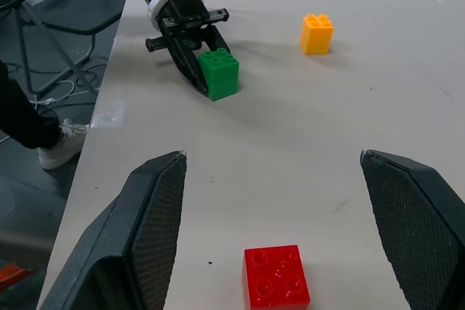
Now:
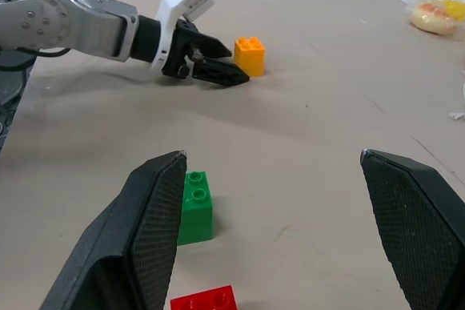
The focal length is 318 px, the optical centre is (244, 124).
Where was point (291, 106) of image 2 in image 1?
[355, 88]
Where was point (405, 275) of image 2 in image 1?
on the gripper
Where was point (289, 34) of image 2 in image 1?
[356, 12]
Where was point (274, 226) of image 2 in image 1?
[331, 202]
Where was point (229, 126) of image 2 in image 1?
[292, 103]
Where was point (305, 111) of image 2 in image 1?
[368, 94]
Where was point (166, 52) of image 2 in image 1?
moved
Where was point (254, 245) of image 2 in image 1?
[312, 218]
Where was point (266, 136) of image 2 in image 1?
[328, 116]
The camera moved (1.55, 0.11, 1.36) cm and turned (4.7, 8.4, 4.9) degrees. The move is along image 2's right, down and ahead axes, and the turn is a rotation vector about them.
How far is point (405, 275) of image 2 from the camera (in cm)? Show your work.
In image 1: it moves with the camera, so can't triangulate
Depth ≈ 7.7 cm
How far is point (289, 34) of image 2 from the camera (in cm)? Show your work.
In image 1: (356, 12)
Lens distortion: small
Without the rotation = (356, 12) rotated by (-4.7, -8.4, -4.9) degrees = (296, 37)
Disparity in x = 296 − 289 = 7 px, too small to triangulate
Depth ≈ 54.2 cm
